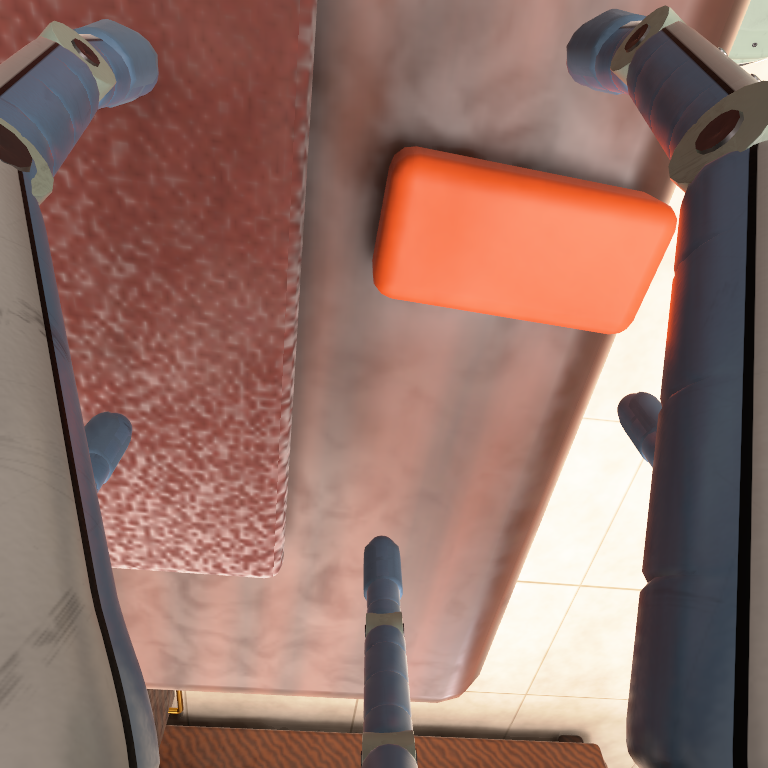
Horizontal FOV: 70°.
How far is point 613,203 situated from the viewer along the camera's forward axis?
178 mm

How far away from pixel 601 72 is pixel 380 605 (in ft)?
0.558

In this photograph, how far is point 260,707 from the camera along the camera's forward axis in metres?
1.951

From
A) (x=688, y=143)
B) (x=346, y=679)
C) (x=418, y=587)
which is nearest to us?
(x=688, y=143)

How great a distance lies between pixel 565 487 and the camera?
4.686 ft

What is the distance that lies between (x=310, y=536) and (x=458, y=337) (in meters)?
0.140

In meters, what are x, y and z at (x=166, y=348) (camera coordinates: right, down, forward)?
(-0.084, -0.014, 0.208)

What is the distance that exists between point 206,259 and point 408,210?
0.073 metres

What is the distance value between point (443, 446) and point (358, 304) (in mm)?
85

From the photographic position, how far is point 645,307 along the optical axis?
116.1cm

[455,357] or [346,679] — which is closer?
[455,357]

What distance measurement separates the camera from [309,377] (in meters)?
0.243

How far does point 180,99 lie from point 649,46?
132 mm

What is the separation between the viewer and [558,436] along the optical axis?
268mm

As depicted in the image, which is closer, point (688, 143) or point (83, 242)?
point (688, 143)

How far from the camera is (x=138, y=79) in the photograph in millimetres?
117

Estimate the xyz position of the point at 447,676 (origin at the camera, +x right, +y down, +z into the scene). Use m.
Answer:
(0.043, 0.199, 0.370)

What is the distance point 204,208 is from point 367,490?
0.158m

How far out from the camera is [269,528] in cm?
26.1

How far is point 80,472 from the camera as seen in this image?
48mm

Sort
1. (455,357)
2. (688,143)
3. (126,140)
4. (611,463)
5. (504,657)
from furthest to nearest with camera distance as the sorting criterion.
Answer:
(504,657) > (611,463) > (455,357) > (126,140) > (688,143)

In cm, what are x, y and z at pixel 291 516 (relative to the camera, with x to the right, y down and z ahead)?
(-4.9, 7.0, 28.7)

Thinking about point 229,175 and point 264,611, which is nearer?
point 229,175
